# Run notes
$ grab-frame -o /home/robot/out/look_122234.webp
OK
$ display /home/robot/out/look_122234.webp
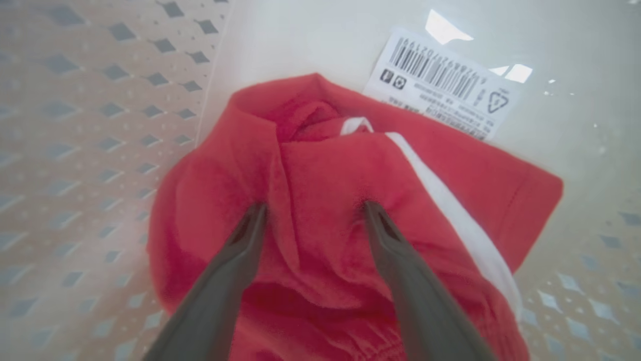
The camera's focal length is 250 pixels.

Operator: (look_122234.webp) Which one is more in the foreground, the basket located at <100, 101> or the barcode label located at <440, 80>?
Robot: the basket
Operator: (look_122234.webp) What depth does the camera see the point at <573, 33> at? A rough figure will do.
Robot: 117 millimeters
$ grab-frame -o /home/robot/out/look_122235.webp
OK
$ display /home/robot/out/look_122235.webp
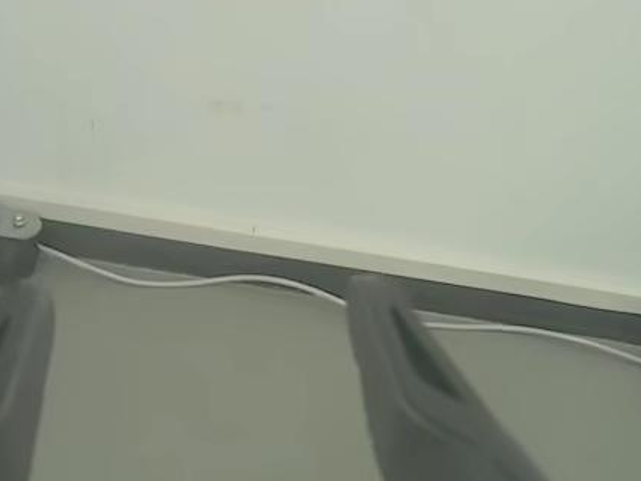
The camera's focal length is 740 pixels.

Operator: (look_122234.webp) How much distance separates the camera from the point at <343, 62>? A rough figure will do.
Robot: 141 millimeters
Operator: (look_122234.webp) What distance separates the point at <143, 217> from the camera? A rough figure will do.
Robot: 138 millimeters
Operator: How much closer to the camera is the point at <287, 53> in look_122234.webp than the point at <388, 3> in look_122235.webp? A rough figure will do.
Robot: 530 millimeters
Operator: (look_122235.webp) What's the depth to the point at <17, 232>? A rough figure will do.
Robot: 756 millimeters
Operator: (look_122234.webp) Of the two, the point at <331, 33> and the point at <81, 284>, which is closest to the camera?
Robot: the point at <81, 284>
